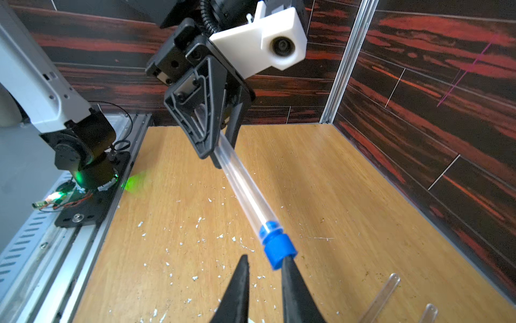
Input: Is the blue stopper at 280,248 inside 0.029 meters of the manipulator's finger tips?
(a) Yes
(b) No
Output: a
